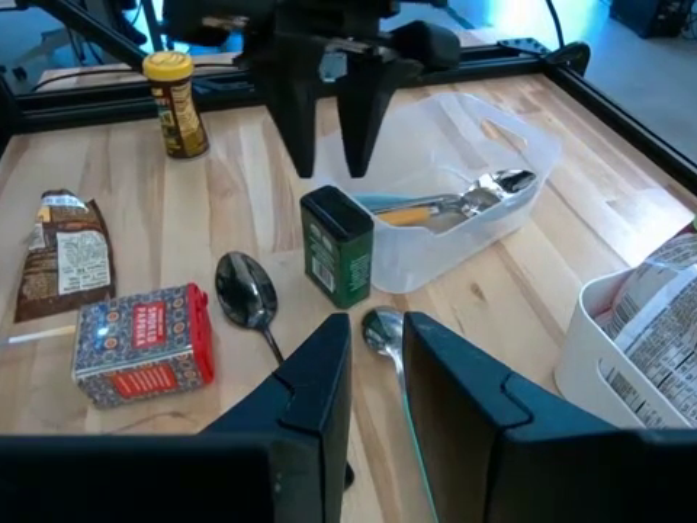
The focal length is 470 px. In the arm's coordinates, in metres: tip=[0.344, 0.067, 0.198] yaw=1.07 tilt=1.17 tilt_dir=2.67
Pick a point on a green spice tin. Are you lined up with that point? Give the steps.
Green spice tin: at (339, 247)
Going straight down, the gripper lands: below the image
Error right in the image: about -0.021 m
Error up in the image: about 0.179 m
Image right, in the arm's axes = (cos(yaw), sin(yaw)) = (cos(1.07), sin(1.07)) = (0.480, 0.877)
Image up, in the arm's axes = (-sin(yaw), cos(yaw)) = (-0.877, 0.480)
Move = error right * image right + error up * image up = -0.021 * (0.480, 0.877) + 0.179 * (-0.877, 0.480) = (-0.167, 0.068) m
Target = tip + move = (0.344, 0.067) + (-0.167, 0.068) = (0.177, 0.135) m
Length of the move = sqrt((-0.167)^2 + 0.068^2) = 0.180 m
Lined up (within 0.02 m)? 0.180 >= 0.02, so no
